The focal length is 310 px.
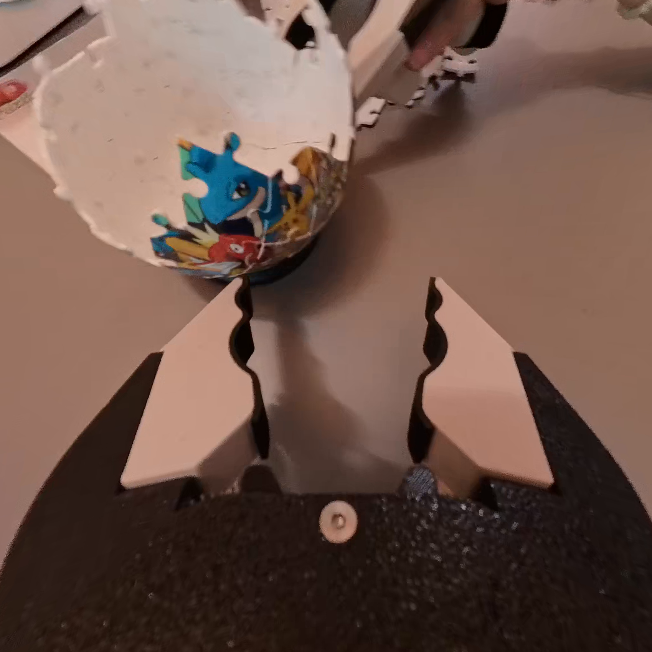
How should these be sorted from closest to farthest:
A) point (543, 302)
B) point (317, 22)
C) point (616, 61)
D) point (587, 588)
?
point (587, 588), point (317, 22), point (543, 302), point (616, 61)

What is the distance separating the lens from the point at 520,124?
0.212 metres

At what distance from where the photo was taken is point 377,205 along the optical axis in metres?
0.201

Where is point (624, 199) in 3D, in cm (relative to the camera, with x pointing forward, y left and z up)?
(19.0, -19.7, 8.4)

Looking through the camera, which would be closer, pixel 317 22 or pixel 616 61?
pixel 317 22

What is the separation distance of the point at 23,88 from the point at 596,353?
17.87 inches

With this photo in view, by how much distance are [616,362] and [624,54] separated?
260 mm

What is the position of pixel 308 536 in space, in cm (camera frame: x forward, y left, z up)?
(5.0, 0.3, -3.3)

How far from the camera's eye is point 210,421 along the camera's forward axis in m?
0.073

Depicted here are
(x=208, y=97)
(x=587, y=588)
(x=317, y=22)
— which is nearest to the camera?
(x=587, y=588)

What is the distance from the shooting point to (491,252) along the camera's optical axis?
7.33 inches

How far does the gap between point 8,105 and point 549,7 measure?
0.457 metres

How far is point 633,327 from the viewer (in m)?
0.167

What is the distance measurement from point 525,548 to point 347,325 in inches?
5.42

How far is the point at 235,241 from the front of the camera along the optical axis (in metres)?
0.123

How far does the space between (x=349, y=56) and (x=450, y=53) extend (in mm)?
149

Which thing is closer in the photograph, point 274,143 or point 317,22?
point 317,22

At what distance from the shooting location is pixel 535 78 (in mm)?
224

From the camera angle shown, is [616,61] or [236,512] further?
[616,61]

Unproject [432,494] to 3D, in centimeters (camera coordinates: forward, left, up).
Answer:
(6.2, -2.1, -3.3)

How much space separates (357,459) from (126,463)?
117 millimetres

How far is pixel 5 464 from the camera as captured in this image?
0.171 metres

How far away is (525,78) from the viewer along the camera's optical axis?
224 mm
